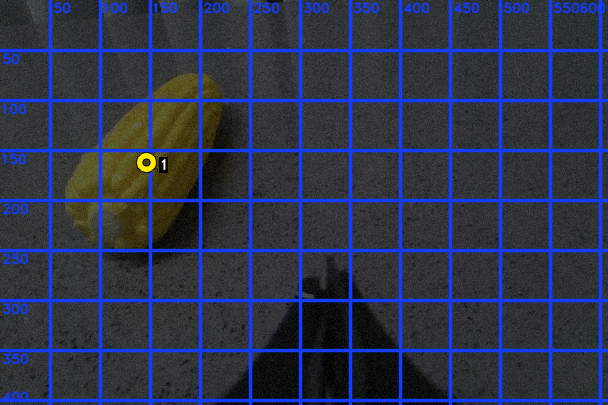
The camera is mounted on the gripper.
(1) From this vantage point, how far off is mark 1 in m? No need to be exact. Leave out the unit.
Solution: 0.23
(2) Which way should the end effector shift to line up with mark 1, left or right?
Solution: left
